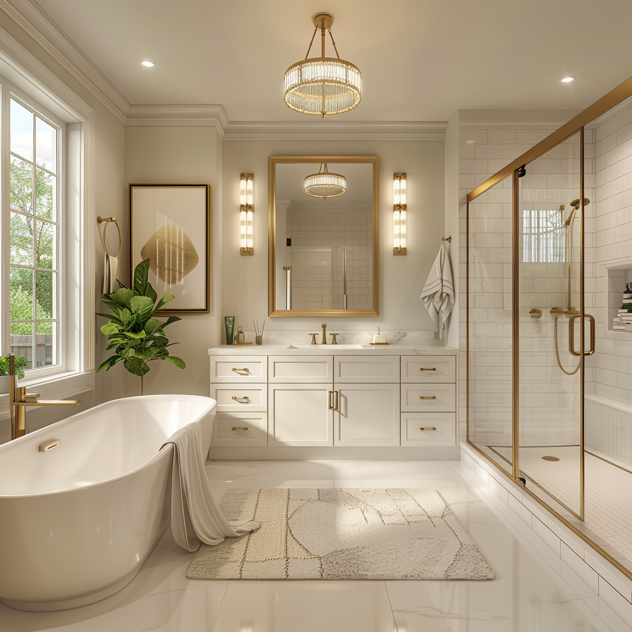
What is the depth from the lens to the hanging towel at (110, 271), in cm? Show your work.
Opposite edges: (110, 255), (108, 294)
Actual span parallel to the image plane: about 27.9 cm
Span in pixels = sqrt((110 - 108)^2 + (294 - 255)^2) = 39 px
Focal length: about 470 px
Depth = focal length * actual span / span in pixels = 470 * 27.9 / 39 = 336.2 cm
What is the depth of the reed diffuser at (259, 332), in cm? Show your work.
Opposite edges: (263, 321), (259, 344)
Actual span parallel to the image plane: about 20.7 cm
Span in pixels = sqrt((263 - 259)^2 + (344 - 321)^2) = 23 px
Depth = focal length * actual span / span in pixels = 470 * 20.7 / 23 = 423.0 cm
